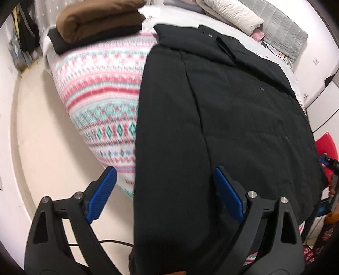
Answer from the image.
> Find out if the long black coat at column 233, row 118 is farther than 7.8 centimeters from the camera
yes
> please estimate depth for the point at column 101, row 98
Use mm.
172 millimeters or so.
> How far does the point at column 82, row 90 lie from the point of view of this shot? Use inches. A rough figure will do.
Its depth is about 7 inches.
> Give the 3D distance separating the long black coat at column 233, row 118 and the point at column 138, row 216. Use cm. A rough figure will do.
It's about 18 centimeters.
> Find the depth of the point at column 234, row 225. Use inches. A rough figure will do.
Close to 4 inches.
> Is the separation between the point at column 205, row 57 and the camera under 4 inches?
no
